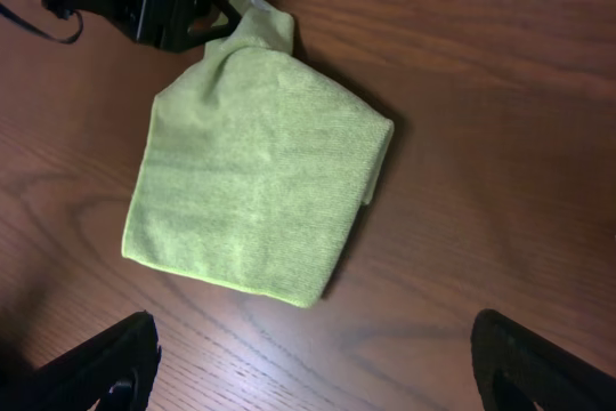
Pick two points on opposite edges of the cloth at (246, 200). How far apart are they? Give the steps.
True size ≈ 19.8 cm
Opposite edges: (220, 285), (291, 57)
Size in the image = √((291 − 220)² + (285 − 57)²) = 239 px
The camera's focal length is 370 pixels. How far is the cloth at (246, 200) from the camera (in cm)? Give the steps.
Distance = focal length × true size ÷ size in the image = 370 × 19.8 ÷ 239 = 30.7 cm
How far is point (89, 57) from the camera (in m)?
0.418
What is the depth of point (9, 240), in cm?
40.0
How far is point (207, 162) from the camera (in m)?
0.344
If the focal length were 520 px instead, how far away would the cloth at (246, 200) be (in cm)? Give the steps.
Distance = focal length × true size ÷ size in the image = 520 × 19.8 ÷ 239 = 43.1 cm
